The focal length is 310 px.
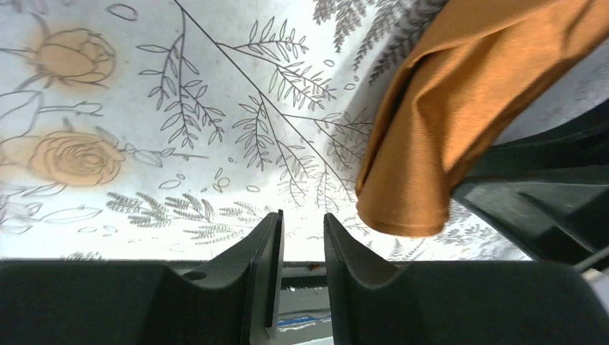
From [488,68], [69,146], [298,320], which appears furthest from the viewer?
[298,320]

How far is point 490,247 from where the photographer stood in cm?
39.7

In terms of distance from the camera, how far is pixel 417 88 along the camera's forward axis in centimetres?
12.6

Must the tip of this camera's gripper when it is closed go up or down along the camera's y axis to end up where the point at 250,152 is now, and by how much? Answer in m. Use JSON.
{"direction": "up", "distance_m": 0.029}

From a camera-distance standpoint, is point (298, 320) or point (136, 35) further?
point (298, 320)

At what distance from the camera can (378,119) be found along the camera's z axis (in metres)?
0.144

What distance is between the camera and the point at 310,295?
28.1 centimetres

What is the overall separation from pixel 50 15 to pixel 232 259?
0.268 feet

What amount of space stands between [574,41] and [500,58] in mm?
39

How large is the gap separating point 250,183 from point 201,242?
0.048 meters

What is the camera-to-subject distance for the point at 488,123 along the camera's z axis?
0.150 metres

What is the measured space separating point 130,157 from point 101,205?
0.095 feet

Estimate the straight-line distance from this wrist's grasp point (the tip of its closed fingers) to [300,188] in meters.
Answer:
0.025

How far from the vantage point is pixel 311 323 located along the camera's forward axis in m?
0.327

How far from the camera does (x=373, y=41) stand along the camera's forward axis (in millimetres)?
124

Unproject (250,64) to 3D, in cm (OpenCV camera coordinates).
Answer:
(-2.0, -4.0, 11.2)

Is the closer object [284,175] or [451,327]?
[451,327]

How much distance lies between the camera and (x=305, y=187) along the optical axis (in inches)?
6.77

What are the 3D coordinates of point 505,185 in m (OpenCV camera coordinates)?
(0.109, 0.005, 0.168)

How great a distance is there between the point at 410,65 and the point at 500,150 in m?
0.109

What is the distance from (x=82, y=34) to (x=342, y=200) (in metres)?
0.150

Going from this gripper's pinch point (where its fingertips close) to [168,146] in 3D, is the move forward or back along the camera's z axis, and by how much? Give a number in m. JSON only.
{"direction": "back", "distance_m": 0.027}

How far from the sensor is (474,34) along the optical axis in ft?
0.359

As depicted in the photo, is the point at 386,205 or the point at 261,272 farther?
the point at 386,205

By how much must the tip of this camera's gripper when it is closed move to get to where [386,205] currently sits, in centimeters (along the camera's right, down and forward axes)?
(4.2, -0.4, 0.4)

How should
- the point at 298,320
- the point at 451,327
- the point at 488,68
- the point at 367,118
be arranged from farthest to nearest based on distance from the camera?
the point at 298,320 → the point at 367,118 → the point at 488,68 → the point at 451,327

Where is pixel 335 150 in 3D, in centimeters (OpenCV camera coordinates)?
(1.5, -1.3, 16.1)
